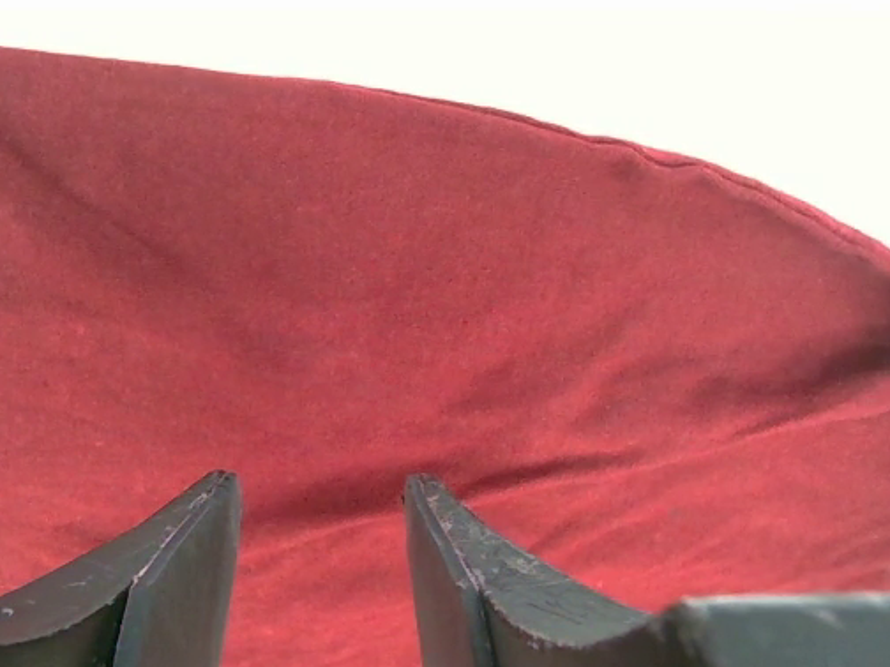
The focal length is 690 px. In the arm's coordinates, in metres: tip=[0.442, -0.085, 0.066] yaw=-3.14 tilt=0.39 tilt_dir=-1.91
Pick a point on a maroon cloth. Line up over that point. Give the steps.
Maroon cloth: at (82, 283)
Spot straight below the gripper: (302, 387)
Gap right in the picture ≈ -0.052 m
Gap up in the picture ≈ 0.032 m
Picture right, in the arm's axes = (cos(yaw), sin(yaw)) = (cos(-3.14), sin(-3.14)) = (-1.000, -0.002)
Picture up, in the arm's axes = (-sin(yaw), cos(yaw)) = (0.002, -1.000)
Move = gap right · picture right + gap up · picture up = -0.052 · (-1.000, -0.002) + 0.032 · (0.002, -1.000) = (0.052, -0.032) m
New position = tip + move = (0.442, -0.085) + (0.052, -0.032) = (0.494, -0.117) m
Length of the move = √(0.052² + (-0.032)²) = 0.061 m
Lined up before the move (within 0.02 m)? 0.061 ≥ 0.02, so no
